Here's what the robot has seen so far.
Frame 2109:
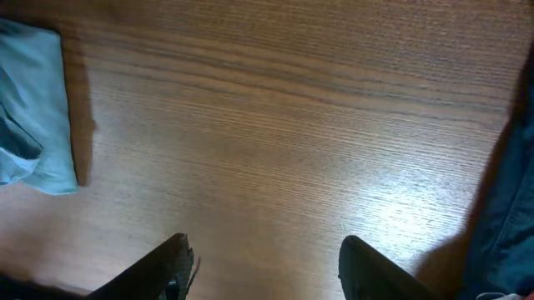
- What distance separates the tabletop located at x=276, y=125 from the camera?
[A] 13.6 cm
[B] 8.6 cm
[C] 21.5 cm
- [C]
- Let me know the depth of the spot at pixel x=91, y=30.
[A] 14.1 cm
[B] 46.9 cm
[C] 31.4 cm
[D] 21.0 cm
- [D]
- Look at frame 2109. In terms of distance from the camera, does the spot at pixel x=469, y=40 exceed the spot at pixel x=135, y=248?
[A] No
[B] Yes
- [A]
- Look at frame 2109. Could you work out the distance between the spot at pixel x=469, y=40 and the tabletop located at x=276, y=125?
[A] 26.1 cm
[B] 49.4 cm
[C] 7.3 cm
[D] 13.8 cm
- [D]
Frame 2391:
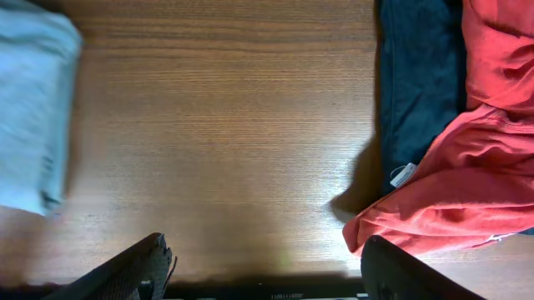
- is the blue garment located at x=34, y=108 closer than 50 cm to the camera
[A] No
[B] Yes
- [B]
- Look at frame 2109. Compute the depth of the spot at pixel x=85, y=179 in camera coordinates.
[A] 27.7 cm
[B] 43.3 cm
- [A]
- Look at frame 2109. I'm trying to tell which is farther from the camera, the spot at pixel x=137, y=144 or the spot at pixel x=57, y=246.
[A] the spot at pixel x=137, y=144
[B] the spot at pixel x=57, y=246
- [B]
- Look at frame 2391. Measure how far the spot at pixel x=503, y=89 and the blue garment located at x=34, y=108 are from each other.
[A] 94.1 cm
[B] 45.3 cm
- [B]
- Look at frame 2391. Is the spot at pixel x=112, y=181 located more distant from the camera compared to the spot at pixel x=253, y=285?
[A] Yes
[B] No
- [B]
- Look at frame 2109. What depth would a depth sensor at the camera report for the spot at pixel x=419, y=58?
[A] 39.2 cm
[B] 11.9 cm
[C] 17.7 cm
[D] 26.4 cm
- [C]
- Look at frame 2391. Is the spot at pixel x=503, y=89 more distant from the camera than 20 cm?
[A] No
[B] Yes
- [B]
